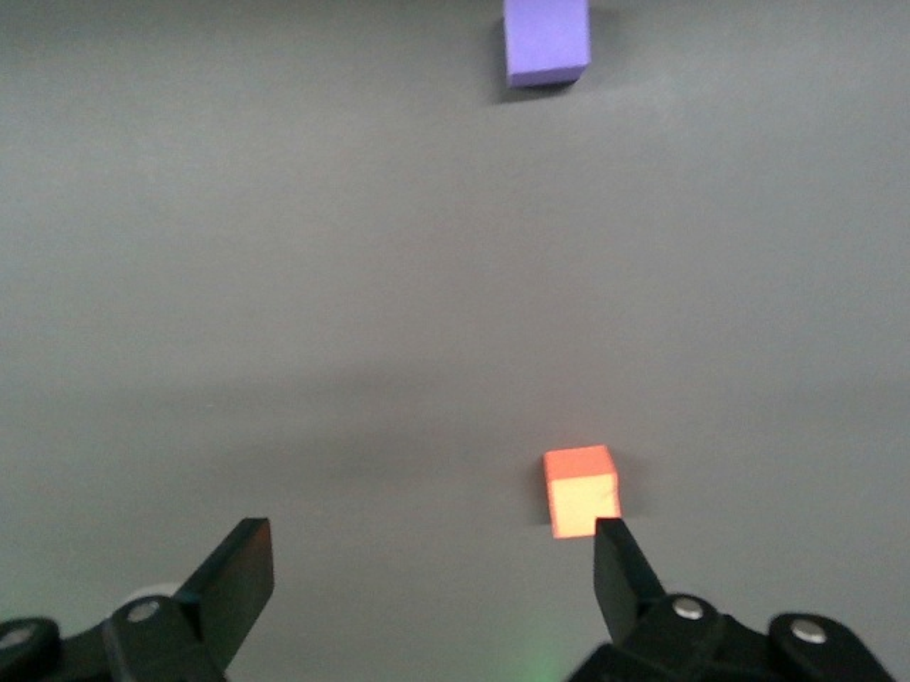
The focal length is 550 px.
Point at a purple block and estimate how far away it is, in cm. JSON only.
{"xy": [546, 40], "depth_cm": 42.8}
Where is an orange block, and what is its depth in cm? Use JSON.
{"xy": [579, 493], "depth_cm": 52.1}
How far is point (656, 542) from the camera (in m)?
0.591
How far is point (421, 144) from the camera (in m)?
0.506
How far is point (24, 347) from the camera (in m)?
0.587
